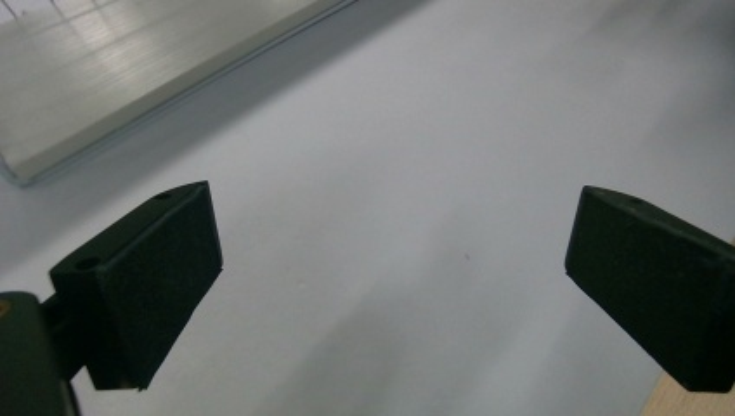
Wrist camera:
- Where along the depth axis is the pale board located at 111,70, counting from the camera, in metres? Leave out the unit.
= 0.232
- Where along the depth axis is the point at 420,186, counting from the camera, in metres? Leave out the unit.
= 0.189
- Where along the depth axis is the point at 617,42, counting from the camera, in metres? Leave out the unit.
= 0.250
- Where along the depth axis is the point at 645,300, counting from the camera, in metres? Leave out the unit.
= 0.072
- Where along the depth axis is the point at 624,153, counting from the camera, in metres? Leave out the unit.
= 0.197
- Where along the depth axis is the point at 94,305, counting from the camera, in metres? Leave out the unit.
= 0.060
